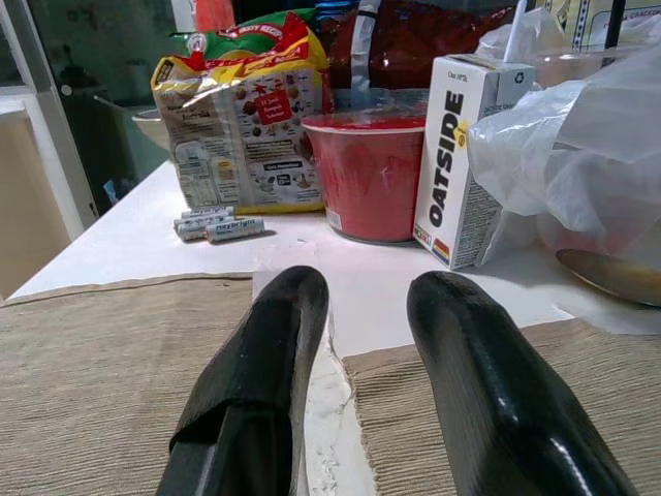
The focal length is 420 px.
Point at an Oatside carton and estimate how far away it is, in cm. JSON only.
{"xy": [473, 87], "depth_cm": 21.7}
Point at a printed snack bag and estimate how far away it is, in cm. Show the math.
Pixel: (232, 114)
Edges: (170, 151), (331, 104)
Size in pixels = √((331 − 170)² + (151 − 104)²) = 168 px
Actual size ≈ 15.3 cm
Distance from the camera = focal length × actual size / size in pixels = 420 × 15.3 / 168 = 38.2 cm
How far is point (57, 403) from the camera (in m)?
0.182
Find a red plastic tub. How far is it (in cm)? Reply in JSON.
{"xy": [368, 152], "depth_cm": 28.1}
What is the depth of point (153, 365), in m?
0.202
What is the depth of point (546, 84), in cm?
21.7
